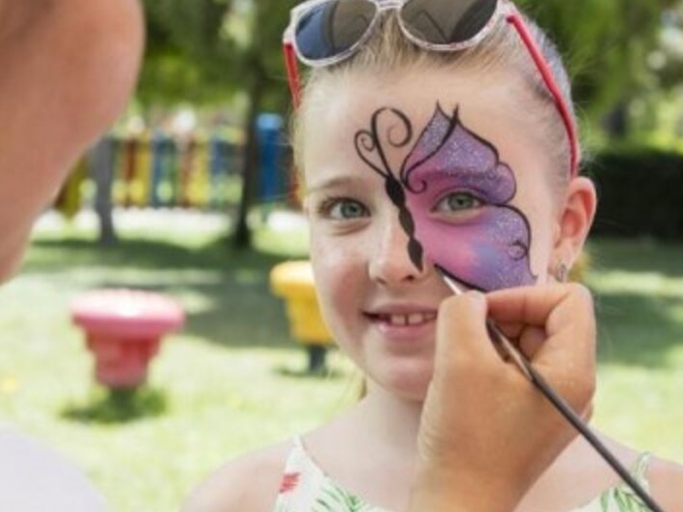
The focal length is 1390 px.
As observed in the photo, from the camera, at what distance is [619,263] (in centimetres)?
1615

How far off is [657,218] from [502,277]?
19.5 meters

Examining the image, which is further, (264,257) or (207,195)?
(207,195)

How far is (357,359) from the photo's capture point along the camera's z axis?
5.49 ft

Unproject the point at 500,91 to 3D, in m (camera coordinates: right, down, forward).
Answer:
(0.19, -0.20, 1.67)

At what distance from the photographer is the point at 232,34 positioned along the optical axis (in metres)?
12.9

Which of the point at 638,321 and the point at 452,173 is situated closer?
the point at 452,173

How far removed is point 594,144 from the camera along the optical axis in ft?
7.46

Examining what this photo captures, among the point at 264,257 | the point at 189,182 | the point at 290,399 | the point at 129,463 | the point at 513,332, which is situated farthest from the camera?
the point at 189,182

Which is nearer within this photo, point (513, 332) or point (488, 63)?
point (513, 332)

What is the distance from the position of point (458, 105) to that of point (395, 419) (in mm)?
381

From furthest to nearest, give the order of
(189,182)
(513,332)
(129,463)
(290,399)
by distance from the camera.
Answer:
(189,182) > (290,399) > (129,463) > (513,332)

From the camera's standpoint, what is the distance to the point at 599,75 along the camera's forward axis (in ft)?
38.3

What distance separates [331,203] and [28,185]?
879 mm

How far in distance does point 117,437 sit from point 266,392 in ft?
4.09

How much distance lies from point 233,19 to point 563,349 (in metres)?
12.2

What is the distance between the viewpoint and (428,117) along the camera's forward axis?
5.42ft

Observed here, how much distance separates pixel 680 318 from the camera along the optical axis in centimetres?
1084

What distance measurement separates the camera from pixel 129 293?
648 centimetres

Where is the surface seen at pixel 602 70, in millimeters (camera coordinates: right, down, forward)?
(2187, -1562, 11660)

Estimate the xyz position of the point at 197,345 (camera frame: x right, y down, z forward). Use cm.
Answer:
(-85, 52, 816)

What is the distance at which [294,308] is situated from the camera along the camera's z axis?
7322 mm

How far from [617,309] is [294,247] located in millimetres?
5706
